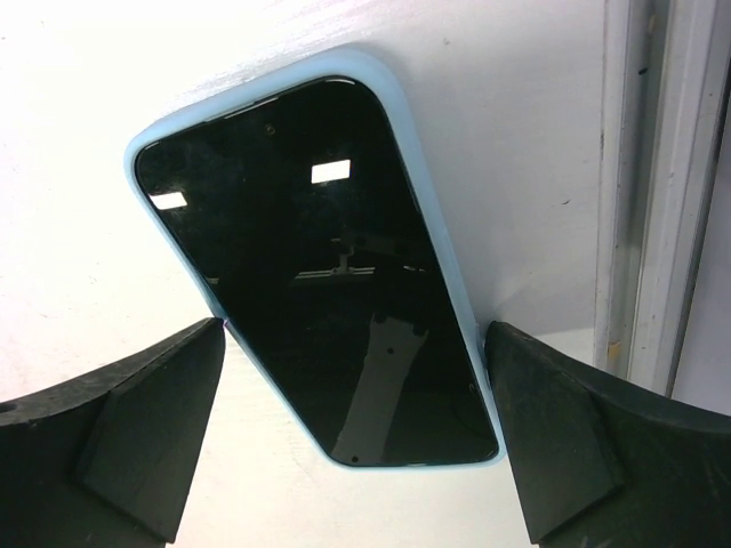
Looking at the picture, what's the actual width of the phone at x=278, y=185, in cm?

Around 7.4 centimetres across.

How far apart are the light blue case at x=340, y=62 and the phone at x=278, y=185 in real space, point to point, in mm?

Just about 33 millimetres.

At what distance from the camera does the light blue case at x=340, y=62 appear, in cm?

About 9.8 centimetres.

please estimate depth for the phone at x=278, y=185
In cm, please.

Roughly 11.3 centimetres.

